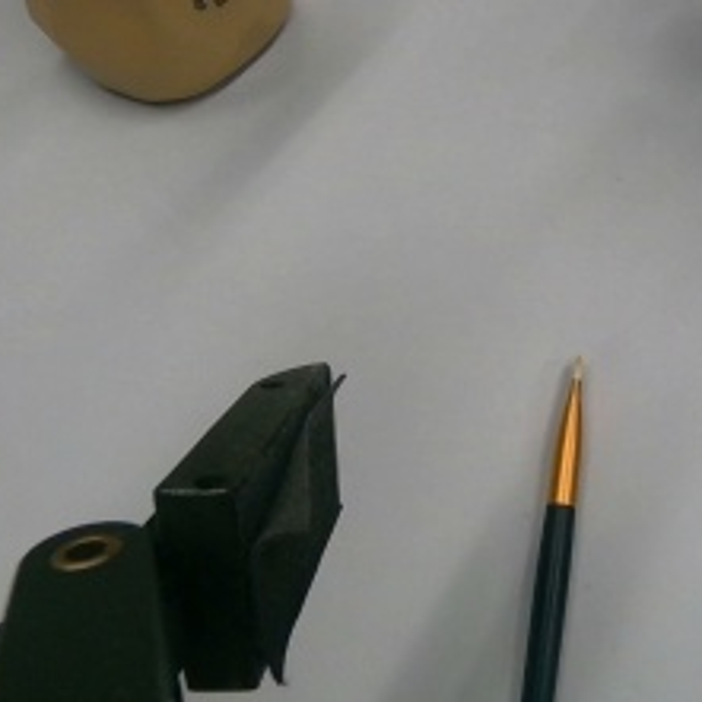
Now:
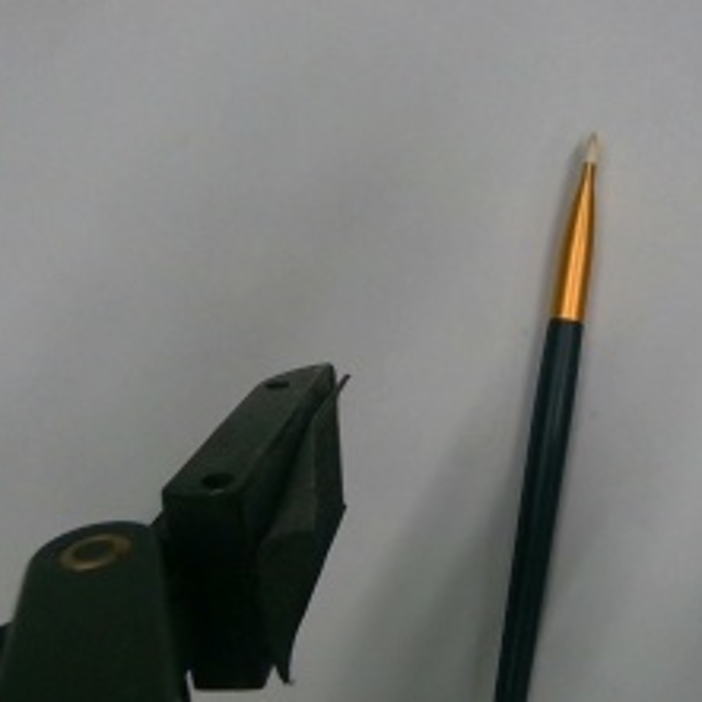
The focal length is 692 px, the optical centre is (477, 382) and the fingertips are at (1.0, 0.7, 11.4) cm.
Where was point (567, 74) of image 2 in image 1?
[556, 312]
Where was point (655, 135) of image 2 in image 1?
[630, 357]
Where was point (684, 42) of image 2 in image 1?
[649, 288]
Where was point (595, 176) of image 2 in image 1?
[581, 390]
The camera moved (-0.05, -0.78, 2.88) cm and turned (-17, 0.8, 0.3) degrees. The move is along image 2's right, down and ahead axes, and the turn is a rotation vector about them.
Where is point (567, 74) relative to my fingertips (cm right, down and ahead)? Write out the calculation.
In image 1: (556, 312)
Lens distortion: small, but the point shifts too little to triangulate reliably
Depth ≈ 16.0 cm
Right of the camera = (x − centre x) × depth / focal length = (567 − 477) × 16.0 / 692 = 2.1 cm
Down from the camera = (y − centre y) × depth / focal length = (74 − 382) × 16.0 / 692 = -7.1 cm
Offset = (right, down, depth) − fingertips = (2.1, -7.1, 16.0) − (1.0, 0.7, 11.4) = (1.1, -7.8, 4.6) cm
Between the fingers? no
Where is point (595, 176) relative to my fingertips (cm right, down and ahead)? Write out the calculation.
In image 1: (581, 390)
Lens distortion: small
With the camera's turn undone = (581, 390) rotated by (17, -0.8, -0.3) degrees = (575, 179)
Disparity in x = 575 − 595 = -20 px
Pixels from centre = 575 − 477 = 98 px
Depth = (focal length × move right − pixels from centre × move ahead) / disparity = (692 × (-0.05) − 98 × 2.88) / (-20) = (-34.6 − 282.24) / (-20) = -316.84 / (-20) = 15.8 cm
Right of the camera = (x − centre x) × depth / focal length = (595 − 477) × 15.8 / 692 = 2.7 cm
Down from the camera = (y − centre y) × depth / focal length = (176 − 382) × 15.8 / 692 = -4.7 cm
Offset = (right, down, depth) − fingertips = (2.7, -4.7, 15.8) − (1.0, 0.7, 11.4) = (1.7, -5.4, 4.4) cm
Between the fingers? no
